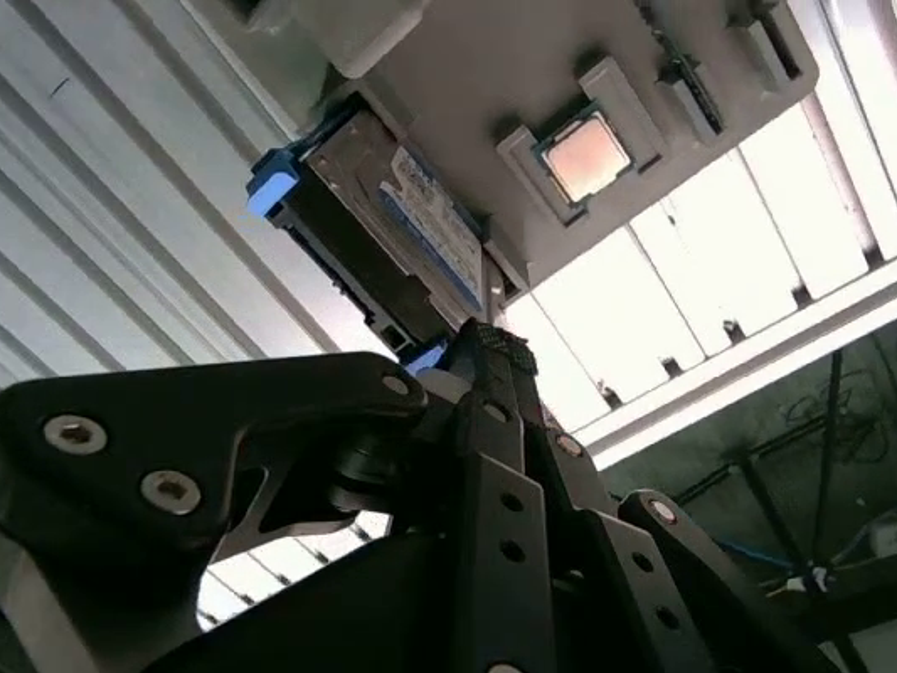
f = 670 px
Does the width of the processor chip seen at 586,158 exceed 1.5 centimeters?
yep
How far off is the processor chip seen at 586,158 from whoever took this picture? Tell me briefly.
The camera is separated from the processor chip seen at 586,158 by 31.7 centimeters.
